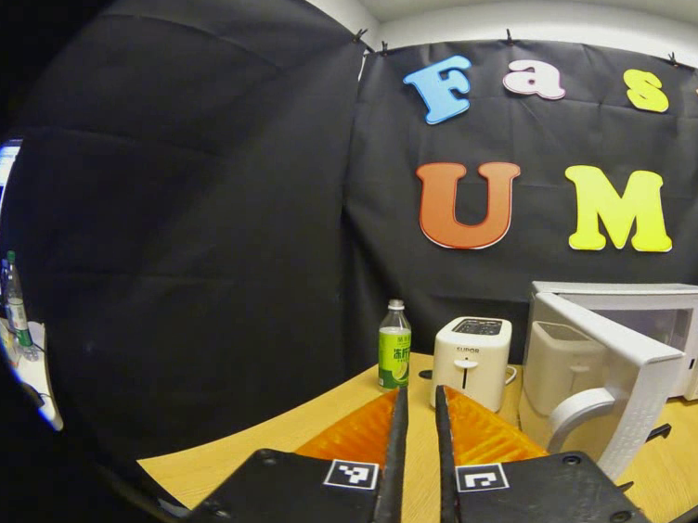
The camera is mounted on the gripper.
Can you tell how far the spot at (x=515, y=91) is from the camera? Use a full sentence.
In this image, the depth of the spot at (x=515, y=91) is roughly 71.5 cm.
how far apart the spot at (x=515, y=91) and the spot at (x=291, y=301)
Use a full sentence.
The estimated distance from the spot at (x=291, y=301) to the spot at (x=515, y=91) is 104.9 cm.
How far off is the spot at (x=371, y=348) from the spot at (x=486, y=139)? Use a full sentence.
The Euclidean distance from the spot at (x=486, y=139) to the spot at (x=371, y=348) measures 84.6 cm.
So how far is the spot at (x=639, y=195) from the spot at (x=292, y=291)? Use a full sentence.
The vector from the spot at (x=639, y=195) to the spot at (x=292, y=291) has a length of 106.5 cm.
